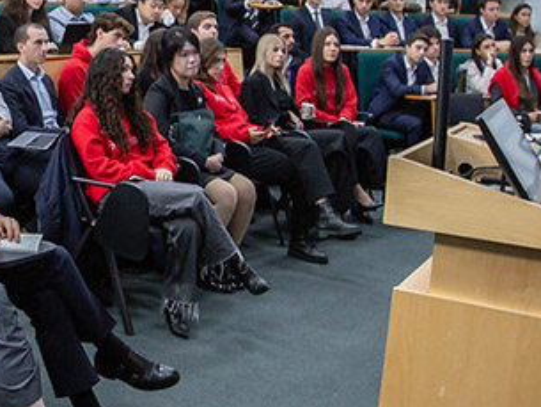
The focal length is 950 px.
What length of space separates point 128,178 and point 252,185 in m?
0.90

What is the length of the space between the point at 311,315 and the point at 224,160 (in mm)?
1104

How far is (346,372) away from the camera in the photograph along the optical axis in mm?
3662

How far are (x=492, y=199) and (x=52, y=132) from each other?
8.68 feet

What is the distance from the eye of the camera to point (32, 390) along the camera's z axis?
2.53m

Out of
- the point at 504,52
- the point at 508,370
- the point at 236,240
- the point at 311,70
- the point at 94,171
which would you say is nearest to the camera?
the point at 508,370

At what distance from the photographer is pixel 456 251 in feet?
7.57

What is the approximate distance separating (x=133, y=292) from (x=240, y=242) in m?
0.68

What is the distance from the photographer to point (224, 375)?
3574 millimetres

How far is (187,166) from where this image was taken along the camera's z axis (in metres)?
4.54

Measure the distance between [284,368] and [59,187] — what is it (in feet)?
3.95

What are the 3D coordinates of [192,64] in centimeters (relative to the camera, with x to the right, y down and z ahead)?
(-41, -72, 487)

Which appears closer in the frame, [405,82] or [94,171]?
[94,171]

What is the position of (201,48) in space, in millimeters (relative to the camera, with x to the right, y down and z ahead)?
(-397, -885, 5358)

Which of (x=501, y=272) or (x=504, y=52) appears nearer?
(x=501, y=272)

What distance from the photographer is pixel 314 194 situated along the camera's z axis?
5208 millimetres

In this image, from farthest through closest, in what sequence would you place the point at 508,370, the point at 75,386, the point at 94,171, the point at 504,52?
the point at 504,52 → the point at 94,171 → the point at 75,386 → the point at 508,370

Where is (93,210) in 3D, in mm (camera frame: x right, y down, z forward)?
(-767, 31, 4051)

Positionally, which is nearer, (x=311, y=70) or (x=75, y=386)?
(x=75, y=386)

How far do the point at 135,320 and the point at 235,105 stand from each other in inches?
66.8

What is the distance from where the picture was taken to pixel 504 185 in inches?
101

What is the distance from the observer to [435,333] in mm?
2324

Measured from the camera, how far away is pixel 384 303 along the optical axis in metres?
4.49
